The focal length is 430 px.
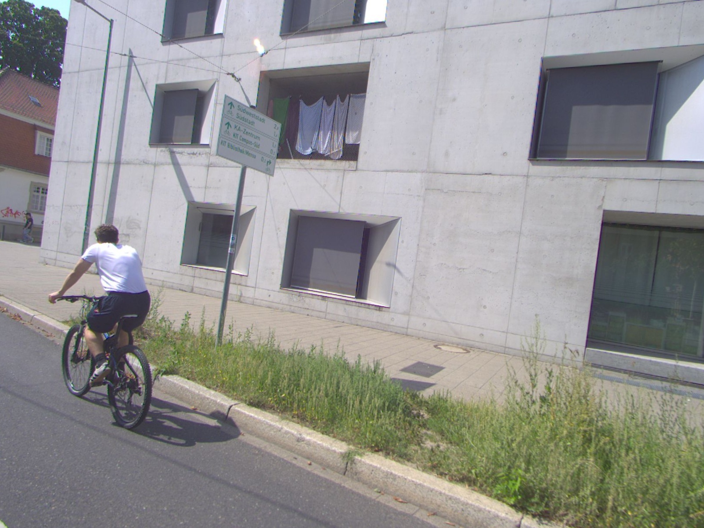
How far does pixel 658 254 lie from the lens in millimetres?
9151

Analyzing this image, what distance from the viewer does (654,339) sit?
355 inches

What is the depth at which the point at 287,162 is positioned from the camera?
39.7ft

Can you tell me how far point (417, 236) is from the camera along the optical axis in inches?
399

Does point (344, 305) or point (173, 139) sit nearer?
point (344, 305)

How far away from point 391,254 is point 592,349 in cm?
478

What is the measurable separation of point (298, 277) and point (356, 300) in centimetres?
195

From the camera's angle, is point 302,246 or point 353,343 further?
point 302,246

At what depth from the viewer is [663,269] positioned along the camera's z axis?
29.7ft

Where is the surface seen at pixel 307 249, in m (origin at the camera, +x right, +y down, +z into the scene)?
(-1.20, -0.37, 11.92)

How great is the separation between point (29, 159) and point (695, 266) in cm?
3479

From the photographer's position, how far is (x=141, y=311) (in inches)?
150

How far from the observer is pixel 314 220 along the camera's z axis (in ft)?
39.0

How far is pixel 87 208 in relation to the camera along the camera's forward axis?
15.6 m

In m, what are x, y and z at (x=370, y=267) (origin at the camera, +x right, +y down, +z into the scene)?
(0.49, 0.10, 11.11)

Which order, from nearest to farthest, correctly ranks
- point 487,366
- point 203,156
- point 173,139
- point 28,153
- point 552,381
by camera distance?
1. point 552,381
2. point 487,366
3. point 203,156
4. point 173,139
5. point 28,153

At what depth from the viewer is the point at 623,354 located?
26.8 feet

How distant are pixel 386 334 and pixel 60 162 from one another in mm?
14730

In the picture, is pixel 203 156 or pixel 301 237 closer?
pixel 301 237

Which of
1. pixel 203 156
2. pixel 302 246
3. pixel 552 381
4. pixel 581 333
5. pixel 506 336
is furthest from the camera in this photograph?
pixel 203 156

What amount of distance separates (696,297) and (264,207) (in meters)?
10.6

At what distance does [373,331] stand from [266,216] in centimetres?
455

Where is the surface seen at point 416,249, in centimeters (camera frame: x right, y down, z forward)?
(151, -34, 1014)
